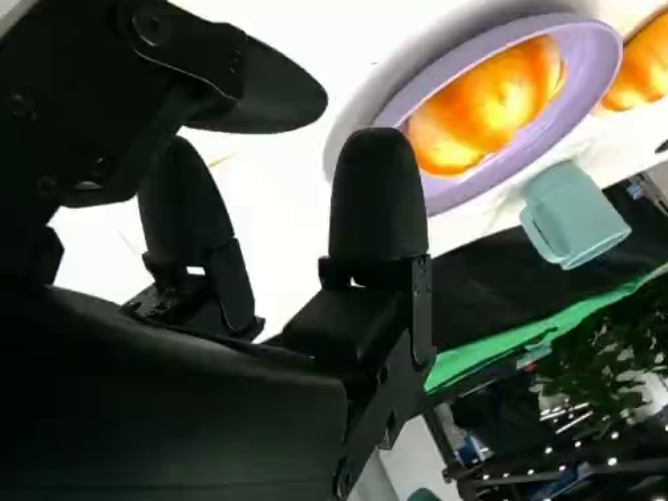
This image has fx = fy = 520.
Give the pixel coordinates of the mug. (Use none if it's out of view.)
(573, 214)

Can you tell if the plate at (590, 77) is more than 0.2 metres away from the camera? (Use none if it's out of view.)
Yes.

